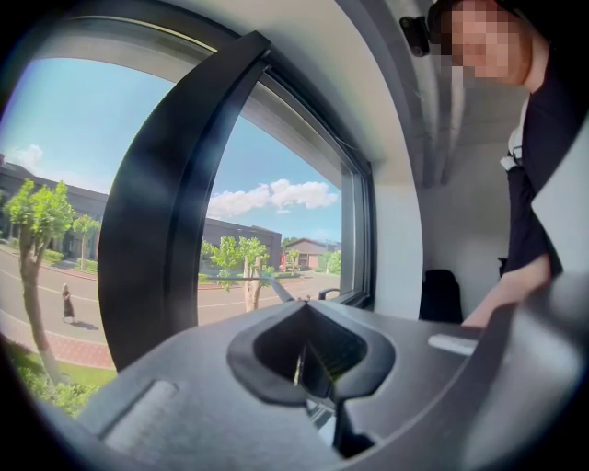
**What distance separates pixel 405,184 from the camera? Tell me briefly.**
0.623 m or so.

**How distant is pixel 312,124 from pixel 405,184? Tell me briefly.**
About 0.574 m apart.

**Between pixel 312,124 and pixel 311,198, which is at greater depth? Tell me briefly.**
Pixel 311,198 is the more distant one.

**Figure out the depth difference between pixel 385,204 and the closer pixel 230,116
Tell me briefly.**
0.490 m, approximately.

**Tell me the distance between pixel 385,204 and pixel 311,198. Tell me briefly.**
About 0.424 m.

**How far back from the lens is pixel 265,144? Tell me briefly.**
The depth is 0.460 m.

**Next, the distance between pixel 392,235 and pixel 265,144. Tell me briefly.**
Just about 0.726 m.

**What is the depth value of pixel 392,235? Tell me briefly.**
That's 0.646 m.

